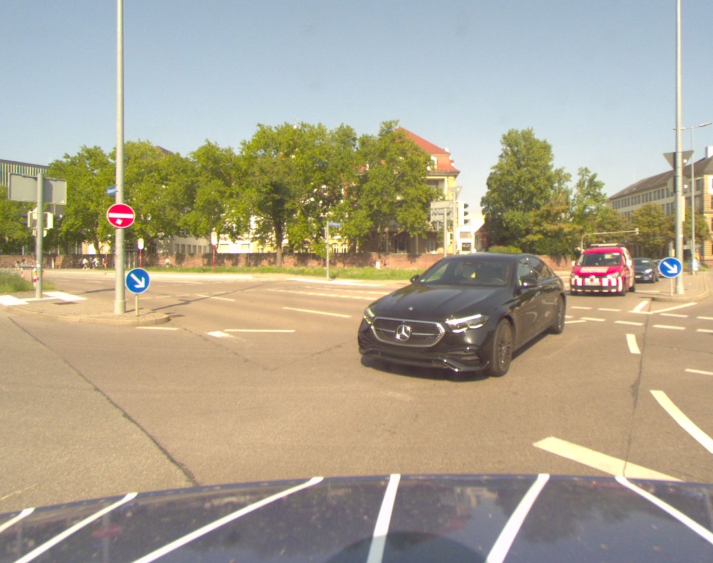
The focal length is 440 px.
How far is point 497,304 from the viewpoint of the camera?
18.6 ft

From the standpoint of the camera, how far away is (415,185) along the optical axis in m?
51.9

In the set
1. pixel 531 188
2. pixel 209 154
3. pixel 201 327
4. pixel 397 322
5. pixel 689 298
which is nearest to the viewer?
pixel 397 322

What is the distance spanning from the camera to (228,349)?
796cm

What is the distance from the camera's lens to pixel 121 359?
763 cm

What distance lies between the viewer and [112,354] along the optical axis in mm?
8025

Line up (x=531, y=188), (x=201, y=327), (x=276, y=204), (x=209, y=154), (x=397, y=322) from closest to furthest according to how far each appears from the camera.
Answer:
(x=397, y=322) → (x=201, y=327) → (x=276, y=204) → (x=209, y=154) → (x=531, y=188)

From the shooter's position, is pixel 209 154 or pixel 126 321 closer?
pixel 126 321

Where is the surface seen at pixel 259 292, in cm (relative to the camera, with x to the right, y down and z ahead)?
(-404, 40, 1928)

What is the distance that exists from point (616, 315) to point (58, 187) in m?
19.5

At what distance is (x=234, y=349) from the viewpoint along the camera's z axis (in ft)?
26.0

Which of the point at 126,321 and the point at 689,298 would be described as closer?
the point at 126,321

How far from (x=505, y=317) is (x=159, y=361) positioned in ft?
17.6

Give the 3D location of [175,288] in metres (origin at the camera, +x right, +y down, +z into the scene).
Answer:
(-8.51, 0.29, 21.96)

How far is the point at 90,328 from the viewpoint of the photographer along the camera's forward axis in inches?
420

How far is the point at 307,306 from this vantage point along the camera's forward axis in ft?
45.0

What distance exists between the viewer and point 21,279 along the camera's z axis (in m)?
21.3

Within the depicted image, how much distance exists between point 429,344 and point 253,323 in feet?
20.6

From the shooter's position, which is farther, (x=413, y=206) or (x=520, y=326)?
(x=413, y=206)

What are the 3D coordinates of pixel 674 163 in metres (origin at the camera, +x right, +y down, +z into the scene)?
(10.15, -3.77, 12.89)

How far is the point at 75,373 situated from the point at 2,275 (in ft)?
77.2

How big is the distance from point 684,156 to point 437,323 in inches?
502

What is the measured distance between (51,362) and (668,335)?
10.7m
